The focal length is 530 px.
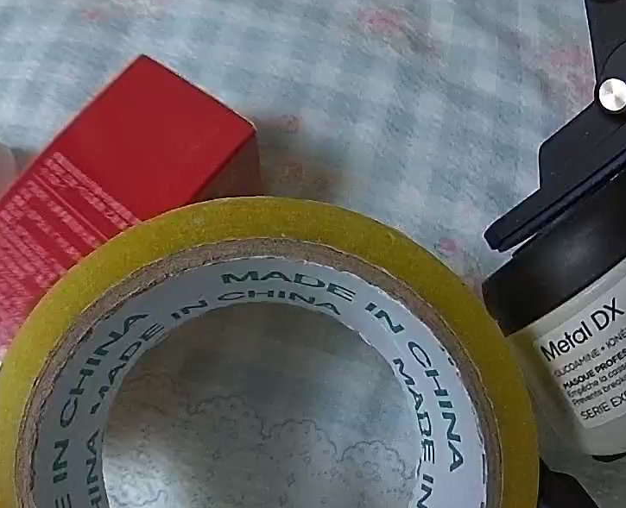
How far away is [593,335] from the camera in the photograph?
88 millimetres

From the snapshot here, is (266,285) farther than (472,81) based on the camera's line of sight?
No

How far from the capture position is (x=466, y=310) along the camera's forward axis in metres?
0.089

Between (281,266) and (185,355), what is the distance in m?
0.063

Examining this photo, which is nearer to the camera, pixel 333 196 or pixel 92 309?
pixel 92 309

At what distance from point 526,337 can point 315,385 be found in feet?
0.202

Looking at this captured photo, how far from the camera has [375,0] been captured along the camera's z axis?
0.596 ft

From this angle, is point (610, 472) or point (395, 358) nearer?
point (395, 358)

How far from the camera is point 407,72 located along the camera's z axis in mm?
171

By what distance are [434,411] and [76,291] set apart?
2.80 inches

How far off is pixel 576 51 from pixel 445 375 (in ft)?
0.511

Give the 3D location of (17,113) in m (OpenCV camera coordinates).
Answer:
(-0.101, -0.050, 0.160)

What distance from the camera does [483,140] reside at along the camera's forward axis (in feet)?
0.539

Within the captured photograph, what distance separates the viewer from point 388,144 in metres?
0.162

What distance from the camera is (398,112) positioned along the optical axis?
0.545 ft

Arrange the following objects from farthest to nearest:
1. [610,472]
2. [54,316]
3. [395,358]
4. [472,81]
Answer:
[472,81] → [610,472] → [395,358] → [54,316]

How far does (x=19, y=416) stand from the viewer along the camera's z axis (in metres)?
0.076

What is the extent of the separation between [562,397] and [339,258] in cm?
5.4

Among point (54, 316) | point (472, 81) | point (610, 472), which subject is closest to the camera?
point (54, 316)

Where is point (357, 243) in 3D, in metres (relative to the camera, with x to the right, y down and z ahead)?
(0.007, -0.002, 0.090)

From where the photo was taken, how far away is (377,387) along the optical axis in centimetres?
14.0

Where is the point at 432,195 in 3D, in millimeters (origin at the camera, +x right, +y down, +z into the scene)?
(36, -18, 157)

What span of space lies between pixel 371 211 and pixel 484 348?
7.4cm
